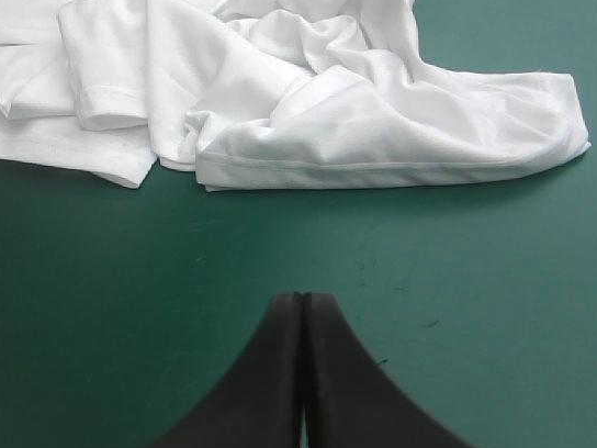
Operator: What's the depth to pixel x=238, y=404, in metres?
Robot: Roughly 0.078 metres.
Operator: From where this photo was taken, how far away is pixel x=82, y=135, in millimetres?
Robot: Roughly 348 millimetres.
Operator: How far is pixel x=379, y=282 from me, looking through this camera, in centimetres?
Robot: Roughly 28.8 centimetres.
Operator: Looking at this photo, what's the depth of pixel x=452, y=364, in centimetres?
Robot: Roughly 26.2 centimetres.
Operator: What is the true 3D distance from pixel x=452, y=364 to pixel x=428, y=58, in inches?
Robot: Roughly 9.5 inches.
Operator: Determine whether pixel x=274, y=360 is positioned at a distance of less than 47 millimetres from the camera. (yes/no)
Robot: No.
